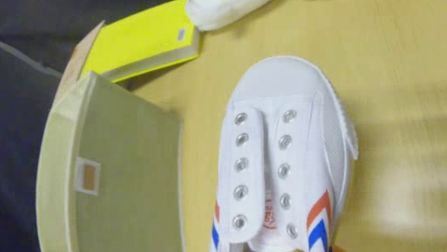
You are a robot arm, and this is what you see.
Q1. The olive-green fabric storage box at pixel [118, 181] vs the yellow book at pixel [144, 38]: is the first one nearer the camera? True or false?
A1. true

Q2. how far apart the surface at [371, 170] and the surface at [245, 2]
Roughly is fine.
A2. 13 in

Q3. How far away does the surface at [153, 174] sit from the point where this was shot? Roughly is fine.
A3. 14 in

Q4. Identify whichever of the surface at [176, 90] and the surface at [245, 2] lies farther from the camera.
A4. the surface at [176, 90]

